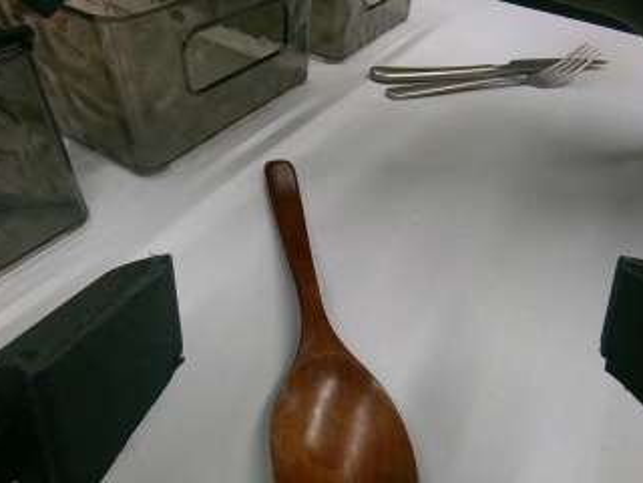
Seen from the camera, the spot at (284, 206) lies further off than the brown wooden spoon located at (328, 401) by about 3.0 inches.
Judging by eye, the spot at (422, 363) is 6.5 inches from the camera.
As for the spot at (250, 300) and the spot at (396, 417), the farther away is the spot at (250, 300).
The distance from the camera to the spot at (559, 419) is 6.0 inches.
Measured from the camera, the closer of the spot at (55, 103) and the spot at (380, 465) is the spot at (380, 465).
Measured in 3D, the distance from the spot at (422, 363) to the brown wooden spoon located at (328, 401) is 1.9 inches.
